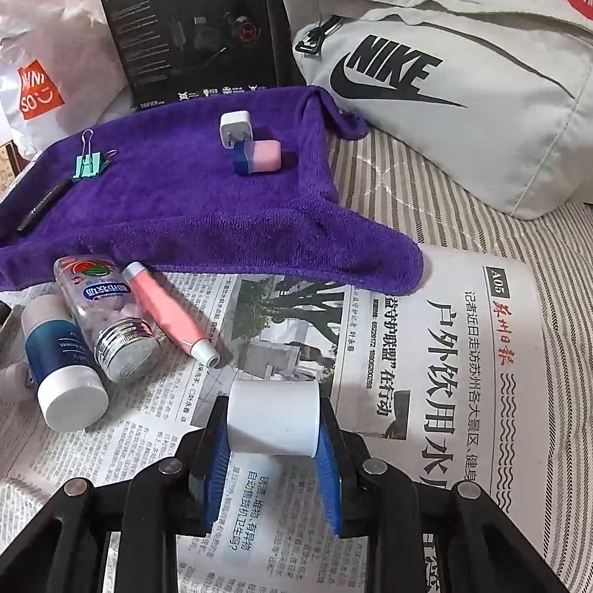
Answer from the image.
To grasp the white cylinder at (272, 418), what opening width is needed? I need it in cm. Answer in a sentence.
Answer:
Side to side, the width of the white cylinder at (272, 418) is about 3.0 cm.
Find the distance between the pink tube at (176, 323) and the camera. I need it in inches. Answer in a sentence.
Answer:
The distance from the camera to the pink tube at (176, 323) is 5.9 in.
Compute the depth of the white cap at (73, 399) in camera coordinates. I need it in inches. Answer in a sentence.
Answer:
Relative to the camera, the white cap at (73, 399) sits at a depth of 4.7 in.
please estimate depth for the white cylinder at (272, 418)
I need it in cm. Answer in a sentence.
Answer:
The range from the camera to the white cylinder at (272, 418) is 9.9 cm.
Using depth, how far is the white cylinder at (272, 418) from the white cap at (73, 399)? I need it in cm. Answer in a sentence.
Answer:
The actual distance between the white cylinder at (272, 418) and the white cap at (73, 399) is close to 9.3 cm.
